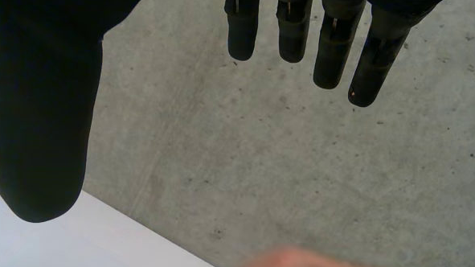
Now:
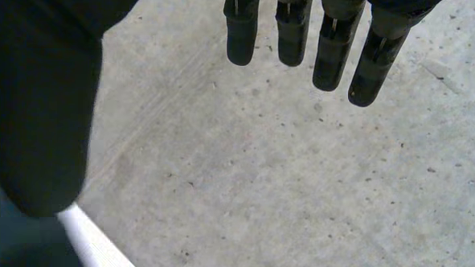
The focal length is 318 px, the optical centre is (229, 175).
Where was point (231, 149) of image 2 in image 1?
[228, 148]
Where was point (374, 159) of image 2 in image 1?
[335, 126]
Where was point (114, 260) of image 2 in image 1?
[170, 250]
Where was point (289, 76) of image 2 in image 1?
[255, 81]
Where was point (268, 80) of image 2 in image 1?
[240, 89]
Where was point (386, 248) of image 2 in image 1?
[360, 190]
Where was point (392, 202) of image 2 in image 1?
[356, 155]
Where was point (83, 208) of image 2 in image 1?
[136, 220]
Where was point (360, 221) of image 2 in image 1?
[336, 175]
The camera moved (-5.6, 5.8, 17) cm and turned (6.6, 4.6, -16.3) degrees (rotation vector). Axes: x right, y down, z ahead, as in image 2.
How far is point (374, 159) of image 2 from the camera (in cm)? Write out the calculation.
In image 1: (335, 126)
Lens distortion: small
Without the rotation = (335, 126) rotated by (-6.6, -4.6, 16.3) degrees = (311, 190)
Shift in x = 311 - 374 = -63 px
Pixels from centre = 311 - 229 = 82 px
Depth = (focal length * move right - pixels from centre * move ahead) / shift = (318 * (-5.6) - 82 * 17) / (-63) = (-1780.8 - 1394) / (-63) = -3174.8 / (-63) = 50.4 cm
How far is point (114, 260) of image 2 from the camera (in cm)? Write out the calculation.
In image 1: (170, 250)
Lens distortion: small
Without the rotation = (170, 250) rotated by (-6.6, -4.6, 16.3) degrees = (116, 267)
Shift in y = 267 - 260 = 7 px, too small to triangulate
Depth: about 50.2 cm
